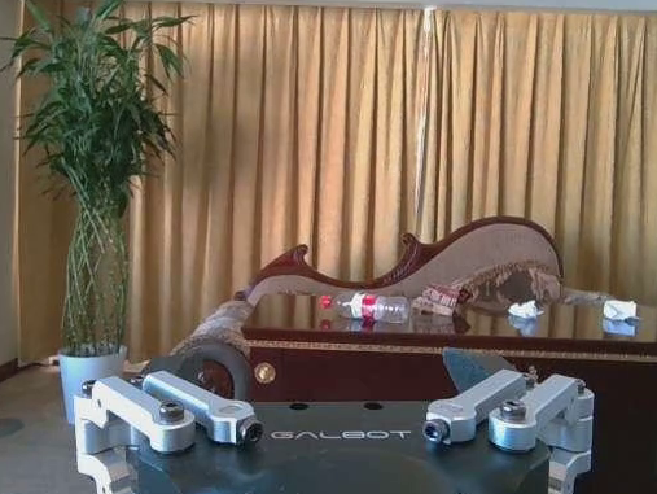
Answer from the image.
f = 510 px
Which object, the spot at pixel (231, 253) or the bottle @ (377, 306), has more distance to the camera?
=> spot at pixel (231, 253)
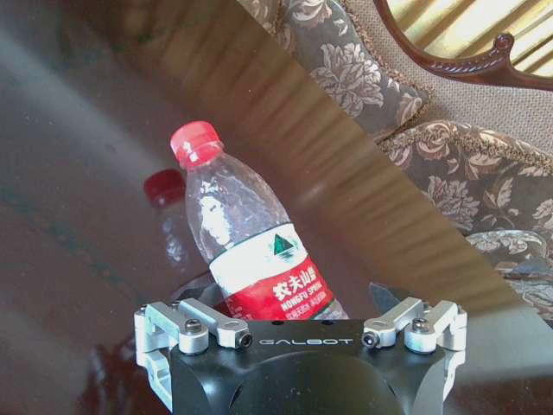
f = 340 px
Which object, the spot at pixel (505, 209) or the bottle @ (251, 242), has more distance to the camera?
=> spot at pixel (505, 209)
